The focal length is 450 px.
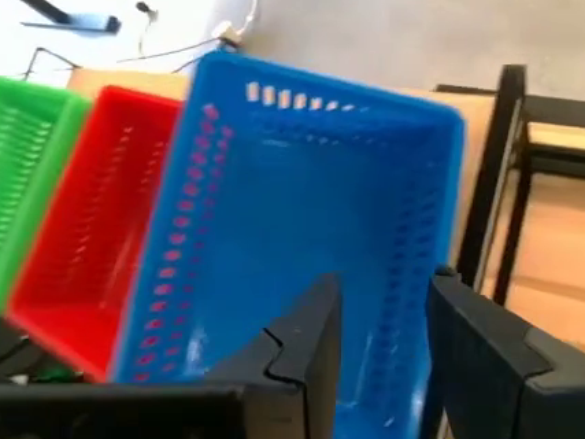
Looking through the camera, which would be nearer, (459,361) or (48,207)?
(459,361)

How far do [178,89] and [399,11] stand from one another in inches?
51.25

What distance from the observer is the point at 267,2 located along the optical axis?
1.748 m

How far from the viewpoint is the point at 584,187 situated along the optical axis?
335 millimetres

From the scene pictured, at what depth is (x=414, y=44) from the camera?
1.384 m

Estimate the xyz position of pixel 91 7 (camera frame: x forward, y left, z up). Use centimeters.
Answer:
(233.3, 99.5, 105.7)

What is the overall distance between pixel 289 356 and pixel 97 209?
0.931 feet

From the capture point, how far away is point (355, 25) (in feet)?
4.977

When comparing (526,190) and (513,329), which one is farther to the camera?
(526,190)

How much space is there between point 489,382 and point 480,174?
156 mm

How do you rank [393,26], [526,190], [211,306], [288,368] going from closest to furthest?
[288,368] < [211,306] < [526,190] < [393,26]

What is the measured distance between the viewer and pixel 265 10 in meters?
1.746

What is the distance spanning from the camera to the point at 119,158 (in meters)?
0.320

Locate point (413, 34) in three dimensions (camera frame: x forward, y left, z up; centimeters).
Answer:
(139.5, -39.1, 59.7)

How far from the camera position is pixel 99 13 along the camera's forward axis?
2283 mm

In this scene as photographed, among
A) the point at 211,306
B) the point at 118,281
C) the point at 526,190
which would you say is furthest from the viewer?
the point at 526,190

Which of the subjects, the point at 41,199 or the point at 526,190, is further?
the point at 526,190

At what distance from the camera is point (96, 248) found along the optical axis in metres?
0.320

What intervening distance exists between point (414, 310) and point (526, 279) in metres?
0.201

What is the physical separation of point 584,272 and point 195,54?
1.819m

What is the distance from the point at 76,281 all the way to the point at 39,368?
28.8cm

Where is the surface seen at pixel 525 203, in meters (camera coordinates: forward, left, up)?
(0.355, -0.197, 0.013)

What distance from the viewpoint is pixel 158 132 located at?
330mm
